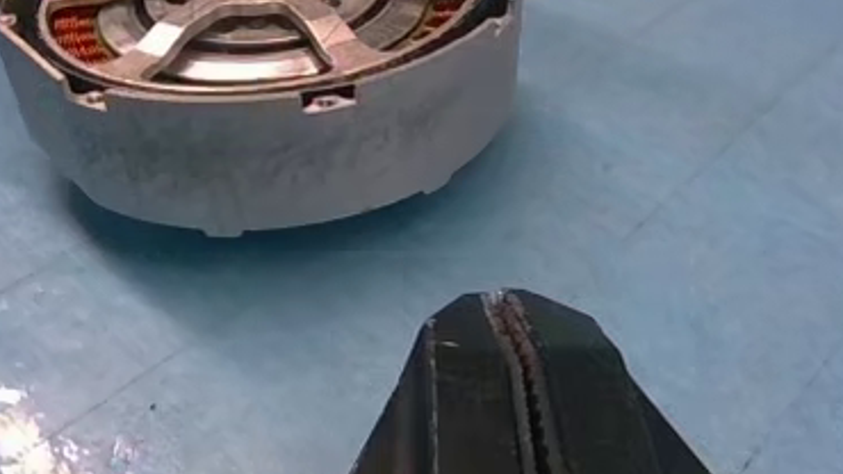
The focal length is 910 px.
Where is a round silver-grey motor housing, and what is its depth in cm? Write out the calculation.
Location: (279, 51)
Endpoints: (12, 84), (519, 21)
Apparent span = √((519 − 12)² + (84 − 21)²) = 511 px
Real span ≈ 9.7 cm
Depth = focal length × real span ÷ apparent span = 910 × 9.7 ÷ 511 = 17.3 cm
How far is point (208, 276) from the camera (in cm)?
17.7
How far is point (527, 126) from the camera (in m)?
0.21
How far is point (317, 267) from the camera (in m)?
0.18
